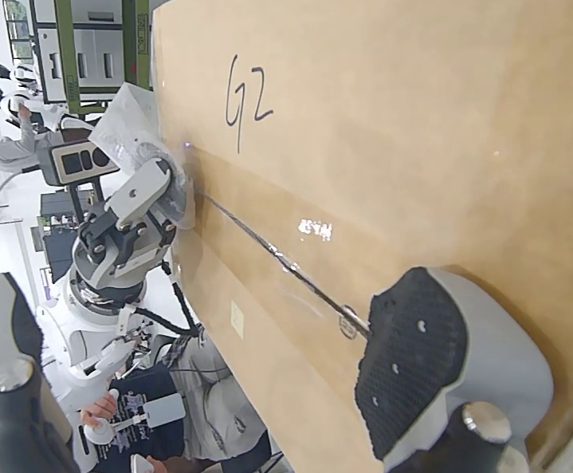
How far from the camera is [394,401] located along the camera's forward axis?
0.272 feet

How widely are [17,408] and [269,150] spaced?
126 millimetres

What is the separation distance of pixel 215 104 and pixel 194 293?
16.8 centimetres

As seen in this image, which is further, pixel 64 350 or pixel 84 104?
pixel 84 104

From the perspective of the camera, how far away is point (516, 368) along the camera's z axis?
75 mm

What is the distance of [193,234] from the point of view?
0.282 metres

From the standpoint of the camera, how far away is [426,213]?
3.88 inches

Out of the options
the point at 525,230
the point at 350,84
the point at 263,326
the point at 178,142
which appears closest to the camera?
the point at 525,230

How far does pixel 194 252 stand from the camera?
11.34 inches

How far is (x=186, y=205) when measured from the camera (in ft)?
0.856

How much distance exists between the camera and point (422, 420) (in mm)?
75

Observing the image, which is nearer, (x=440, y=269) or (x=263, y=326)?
(x=440, y=269)

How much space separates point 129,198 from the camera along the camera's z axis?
9.71 inches

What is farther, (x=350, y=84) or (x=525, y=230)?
(x=350, y=84)

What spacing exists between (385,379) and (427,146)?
2.14 inches

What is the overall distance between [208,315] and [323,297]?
163 mm

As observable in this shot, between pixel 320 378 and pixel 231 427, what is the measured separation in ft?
3.091

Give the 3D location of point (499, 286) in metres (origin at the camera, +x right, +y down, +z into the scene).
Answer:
(0.044, 0.011, 0.086)

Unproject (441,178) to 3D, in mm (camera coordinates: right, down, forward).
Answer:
(35, -13, 93)

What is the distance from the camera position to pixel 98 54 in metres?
1.693

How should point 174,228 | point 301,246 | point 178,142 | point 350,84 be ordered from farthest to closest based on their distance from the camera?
point 174,228 > point 178,142 > point 301,246 > point 350,84

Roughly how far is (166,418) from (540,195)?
1128mm

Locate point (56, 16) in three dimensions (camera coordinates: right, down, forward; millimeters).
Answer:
(-936, -910, 1428)
